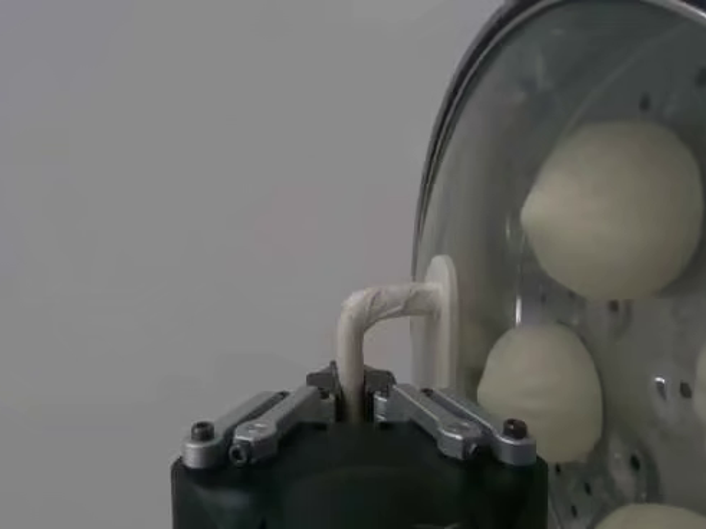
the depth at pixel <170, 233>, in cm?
42.3 cm
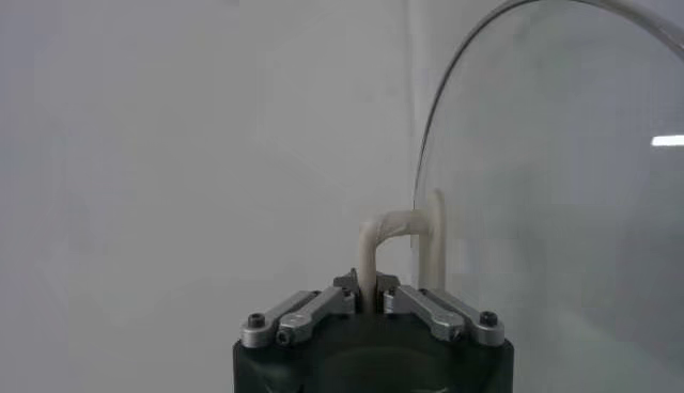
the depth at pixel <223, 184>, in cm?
52.1 cm
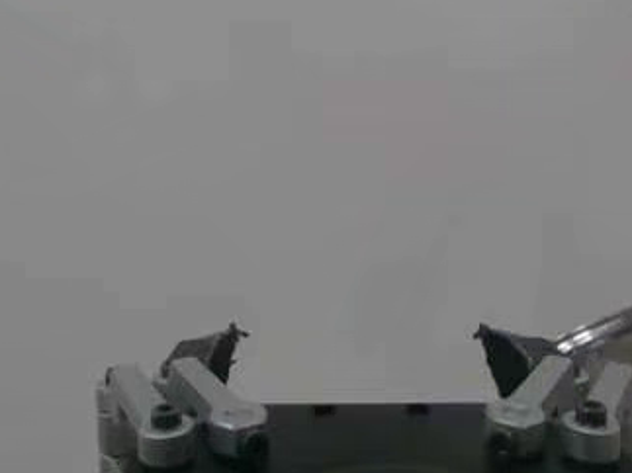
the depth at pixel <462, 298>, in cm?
65.2 cm
